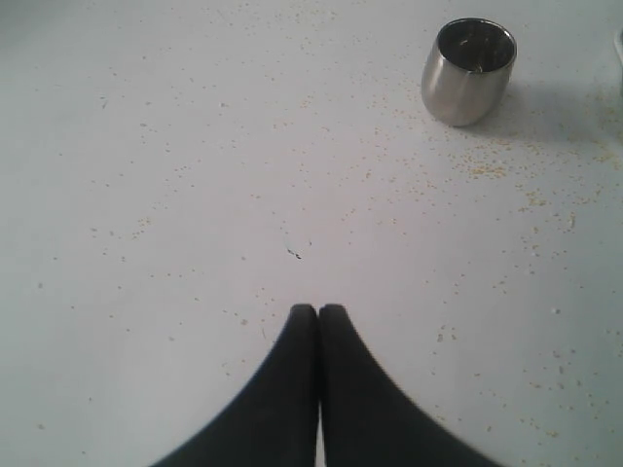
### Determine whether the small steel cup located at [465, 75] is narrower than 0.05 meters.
Nope.

